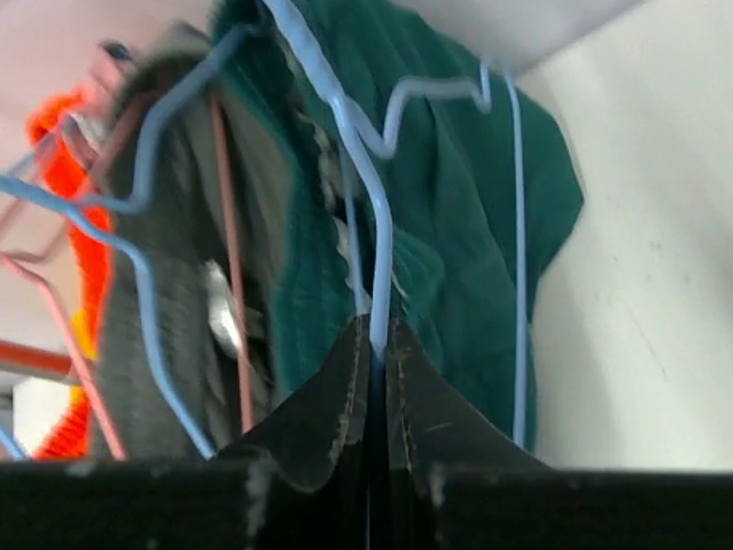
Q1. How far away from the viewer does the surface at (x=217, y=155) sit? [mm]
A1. Estimated at 339mm.

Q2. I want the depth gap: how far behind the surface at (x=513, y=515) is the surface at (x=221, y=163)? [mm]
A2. By about 303mm.

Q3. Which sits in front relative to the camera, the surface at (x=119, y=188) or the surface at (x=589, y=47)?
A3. Pretty sure it's the surface at (x=119, y=188).

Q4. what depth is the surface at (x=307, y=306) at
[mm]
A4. Approximately 293mm.

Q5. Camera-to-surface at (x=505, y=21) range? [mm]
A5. It's 569mm away.

